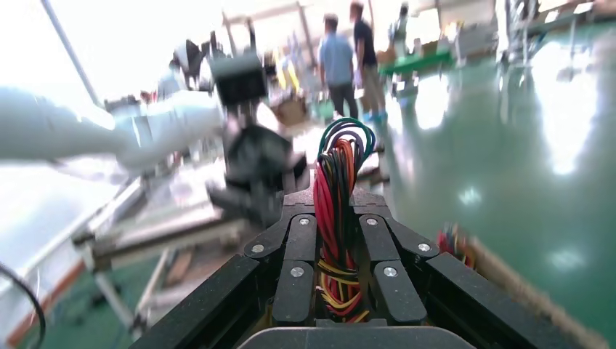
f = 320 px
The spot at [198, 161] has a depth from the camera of 177.3 cm.
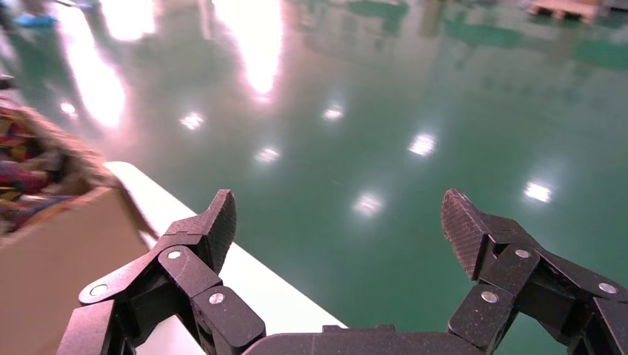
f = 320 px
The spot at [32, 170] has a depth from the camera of 40.3 cm.
